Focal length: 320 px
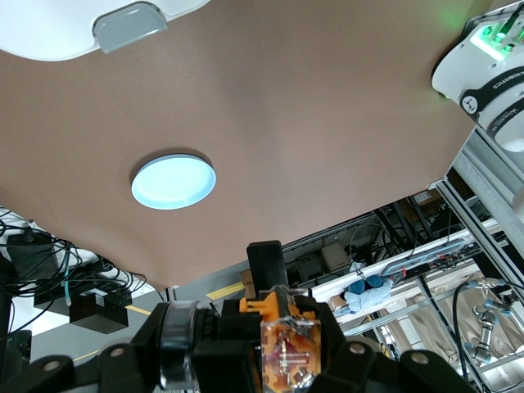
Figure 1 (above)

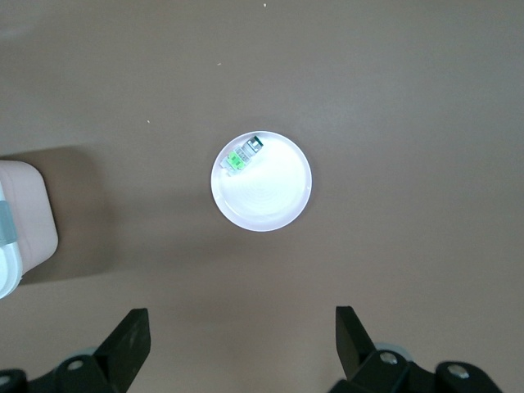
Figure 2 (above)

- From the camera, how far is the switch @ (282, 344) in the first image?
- Depth: 0.124 m.
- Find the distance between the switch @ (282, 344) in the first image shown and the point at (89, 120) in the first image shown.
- Best guess: 0.539 m.
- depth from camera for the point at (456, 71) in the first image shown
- Maybe 0.650 m.
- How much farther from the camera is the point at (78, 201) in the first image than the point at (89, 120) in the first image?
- My estimate is 0.152 m.
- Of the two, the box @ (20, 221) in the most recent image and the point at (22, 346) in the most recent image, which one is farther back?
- The point at (22, 346) in the most recent image.
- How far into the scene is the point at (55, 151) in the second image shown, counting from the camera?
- 0.598 m.
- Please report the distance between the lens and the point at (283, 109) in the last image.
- It's about 0.577 m away.
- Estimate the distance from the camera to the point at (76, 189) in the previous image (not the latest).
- Roughly 0.650 m.
